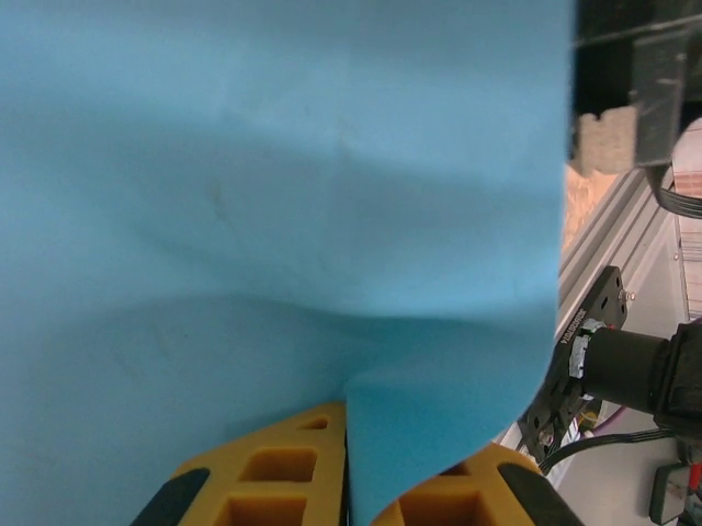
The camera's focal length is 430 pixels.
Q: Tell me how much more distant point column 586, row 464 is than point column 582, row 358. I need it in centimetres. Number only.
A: 6.0
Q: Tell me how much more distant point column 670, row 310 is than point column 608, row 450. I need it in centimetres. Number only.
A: 11.6
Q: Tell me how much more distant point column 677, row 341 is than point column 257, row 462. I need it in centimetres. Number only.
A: 26.0
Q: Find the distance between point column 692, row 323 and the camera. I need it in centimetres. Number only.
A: 32.9
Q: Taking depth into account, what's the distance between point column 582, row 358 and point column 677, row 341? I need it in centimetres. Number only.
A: 6.8
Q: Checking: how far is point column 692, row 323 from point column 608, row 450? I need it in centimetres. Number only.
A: 20.4
